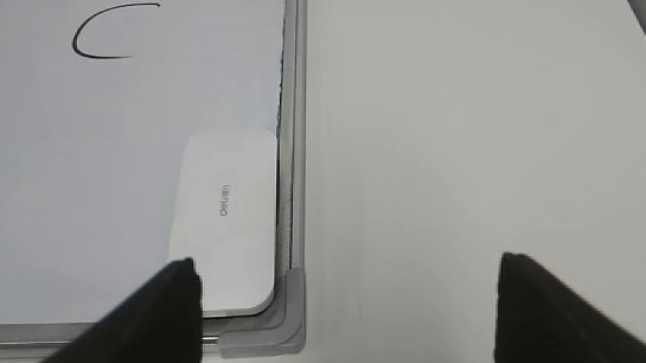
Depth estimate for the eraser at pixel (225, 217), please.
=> 0.358 meters
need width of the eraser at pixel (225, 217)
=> 0.066 meters
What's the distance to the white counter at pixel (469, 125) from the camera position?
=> 0.436 meters
